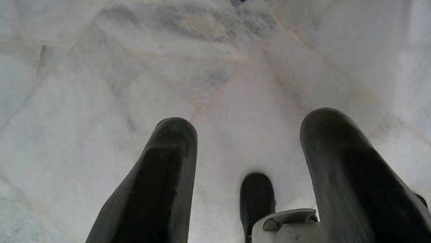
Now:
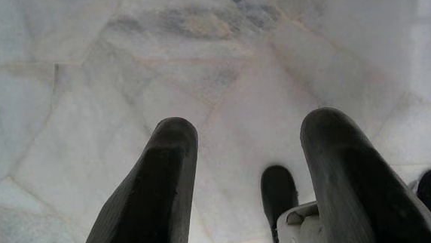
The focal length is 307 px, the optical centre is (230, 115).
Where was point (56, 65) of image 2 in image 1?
[43, 46]
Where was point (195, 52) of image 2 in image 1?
[188, 50]
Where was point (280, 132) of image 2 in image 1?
[264, 140]
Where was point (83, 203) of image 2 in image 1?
[54, 191]
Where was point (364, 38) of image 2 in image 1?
[355, 57]
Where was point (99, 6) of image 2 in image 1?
out of view
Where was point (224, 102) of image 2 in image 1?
[212, 104]
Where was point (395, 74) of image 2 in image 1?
[380, 95]
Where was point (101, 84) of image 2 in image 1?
[88, 72]
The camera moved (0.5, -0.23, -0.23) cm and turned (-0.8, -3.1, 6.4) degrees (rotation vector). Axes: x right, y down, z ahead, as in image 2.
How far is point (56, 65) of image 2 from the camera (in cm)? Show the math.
In image 1: (43, 46)
Lens distortion: small
Corrected for the turn = (43, 46) rotated by (0.8, 3.1, -6.4) degrees = (58, 64)
Parallax in x = 58 − 56 = 2 px, too small to triangulate
Estimated depth ≈ 69.4 cm
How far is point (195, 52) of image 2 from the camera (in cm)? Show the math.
In image 1: (188, 50)
Lens distortion: small
Corrected for the turn = (188, 50) rotated by (0.8, 3.1, -6.4) degrees = (198, 50)
Parallax in x = 198 − 195 = 3 px, too small to triangulate
Estimated depth ≈ 66.6 cm
